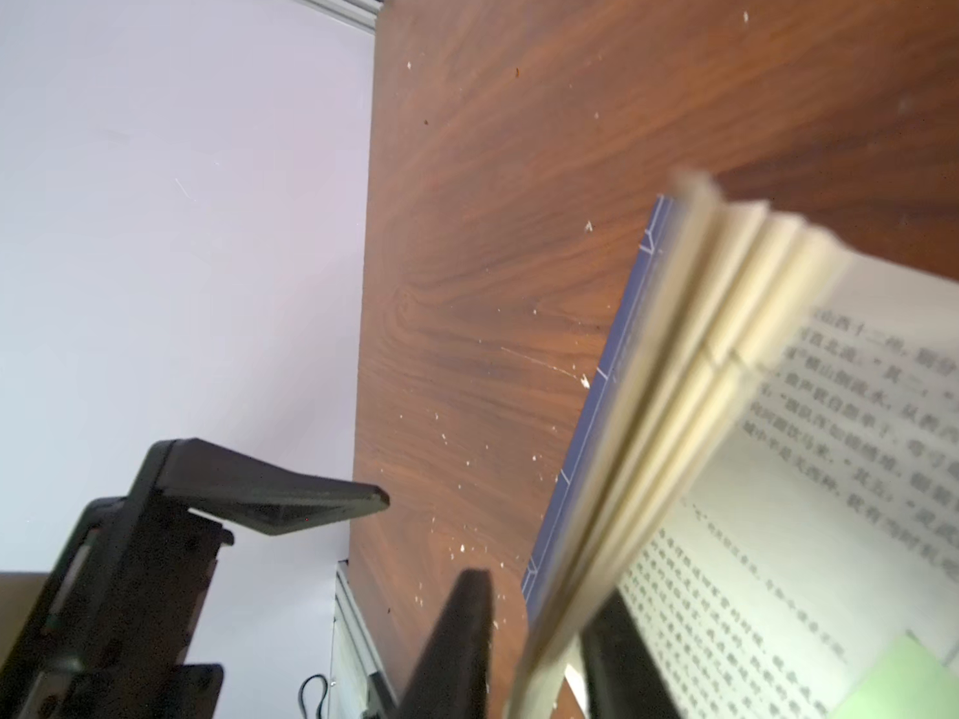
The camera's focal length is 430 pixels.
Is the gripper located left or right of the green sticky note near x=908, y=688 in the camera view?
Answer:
Left.
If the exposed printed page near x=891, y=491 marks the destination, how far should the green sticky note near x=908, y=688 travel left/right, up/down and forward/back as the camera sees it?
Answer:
0.0 in left / 1.6 in up / 0.2 in forward.
